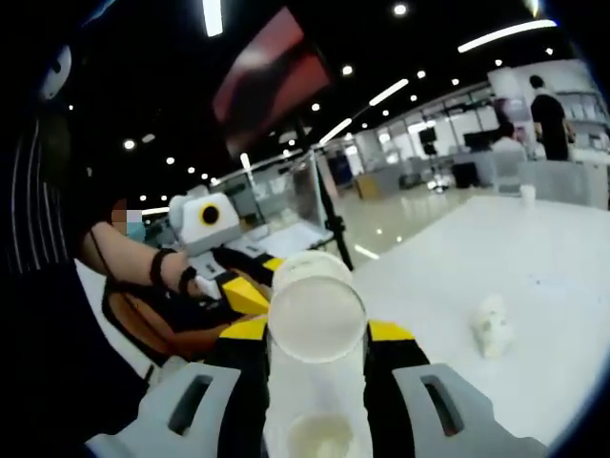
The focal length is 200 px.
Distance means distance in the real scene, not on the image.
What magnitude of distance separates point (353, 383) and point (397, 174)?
522.9cm

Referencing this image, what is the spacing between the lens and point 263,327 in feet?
0.301

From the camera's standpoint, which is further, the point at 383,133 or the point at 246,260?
the point at 383,133

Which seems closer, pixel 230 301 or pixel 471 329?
pixel 230 301

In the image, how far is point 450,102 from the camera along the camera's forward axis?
3642 millimetres

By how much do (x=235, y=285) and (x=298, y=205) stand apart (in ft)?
2.204

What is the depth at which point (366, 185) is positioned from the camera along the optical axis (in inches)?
195.07

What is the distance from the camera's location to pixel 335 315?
9.0cm

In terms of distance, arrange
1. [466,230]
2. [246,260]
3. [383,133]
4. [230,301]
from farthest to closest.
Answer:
[383,133], [466,230], [246,260], [230,301]

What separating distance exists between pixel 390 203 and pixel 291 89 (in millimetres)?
4414

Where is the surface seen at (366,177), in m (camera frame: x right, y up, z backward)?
(1.305, 1.382, -4.907)

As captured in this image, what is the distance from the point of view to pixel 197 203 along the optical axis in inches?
8.18

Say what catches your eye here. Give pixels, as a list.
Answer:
- tripod [329, 219]
- table [534, 277]
- small cup [527, 191]

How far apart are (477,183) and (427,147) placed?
1427 mm

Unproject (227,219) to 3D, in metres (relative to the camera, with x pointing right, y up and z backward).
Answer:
(-0.108, 0.015, -0.233)

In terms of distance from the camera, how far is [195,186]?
5.354m

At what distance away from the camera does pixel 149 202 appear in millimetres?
4342

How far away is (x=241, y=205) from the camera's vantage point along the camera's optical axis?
5.324 m
